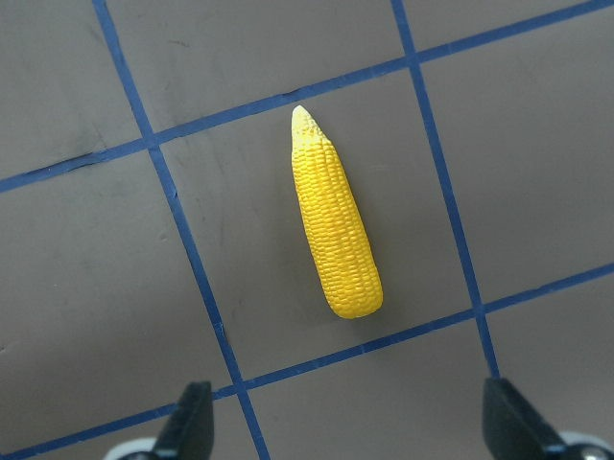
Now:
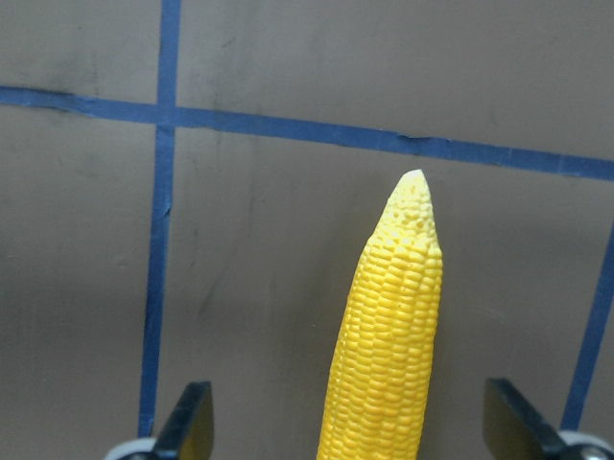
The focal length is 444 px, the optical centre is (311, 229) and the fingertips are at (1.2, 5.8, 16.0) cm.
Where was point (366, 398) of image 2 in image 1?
[327, 230]
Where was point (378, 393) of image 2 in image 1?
[331, 224]
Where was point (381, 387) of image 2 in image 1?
[331, 220]
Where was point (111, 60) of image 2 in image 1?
[106, 124]
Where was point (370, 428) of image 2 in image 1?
[337, 244]
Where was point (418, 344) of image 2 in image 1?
[340, 190]
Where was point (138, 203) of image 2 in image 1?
[156, 198]
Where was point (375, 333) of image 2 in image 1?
[315, 194]
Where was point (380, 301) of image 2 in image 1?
[310, 177]
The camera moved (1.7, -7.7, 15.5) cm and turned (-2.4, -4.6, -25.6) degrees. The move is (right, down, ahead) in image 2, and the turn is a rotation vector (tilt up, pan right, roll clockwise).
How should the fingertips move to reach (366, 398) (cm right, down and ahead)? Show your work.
Same point in image 1: (327, 230)
Lens distortion: small
Without the rotation = (327, 230) rotated by (2.4, 4.6, 25.6) degrees = (364, 227)
Disparity in y = 227 - 398 = -171 px
Pixels from centre = 227 - 229 = -2 px
Depth = (focal length * move down - pixels from centre * move ahead) / disparity = (444 * (-7.7) - (-2) * 15.5) / (-171) = (-3418.8 - (-31)) / (-171) = -3387.8 / (-171) = 19.8 cm
Right of the camera = (x - centre x) * depth / focal length = (366 - 311) * 19.8 / 444 = 2.5 cm
Down from the camera = (y - centre y) * depth / focal length = (398 - 229) * 19.8 / 444 = 7.5 cm
Offset = (right, down, depth) - fingertips = (2.5, 7.5, 19.8) - (1.2, 5.8, 16.0) = (1.3, 1.7, 3.8) cm
Would closing now pinch that exact spot? no
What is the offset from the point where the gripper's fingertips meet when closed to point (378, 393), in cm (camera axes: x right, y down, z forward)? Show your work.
Same point in image 1: (331, 224)
Lens distortion: small
Without the rotation = (331, 224) rotated by (2.4, 4.6, 25.6) degrees = (370, 223)
Disparity in y = 223 - 393 = -170 px
Pixels from centre = 223 - 229 = -6 px
Depth = (focal length * move down - pixels from centre * move ahead) / disparity = (444 * (-7.7) - (-6) * 15.5) / (-170) = (-3418.8 - (-93)) / (-170) = -3325.8 / (-170) = 19.6 cm
Right of the camera = (x - centre x) * depth / focal length = (378 - 311) * 19.6 / 444 = 3.0 cm
Down from the camera = (y - centre y) * depth / focal length = (393 - 229) * 19.6 / 444 = 7.2 cm
Offset = (right, down, depth) - fingertips = (3.0, 7.2, 19.6) - (1.2, 5.8, 16.0) = (1.8, 1.4, 3.6) cm
Would closing now pinch that exact spot? no
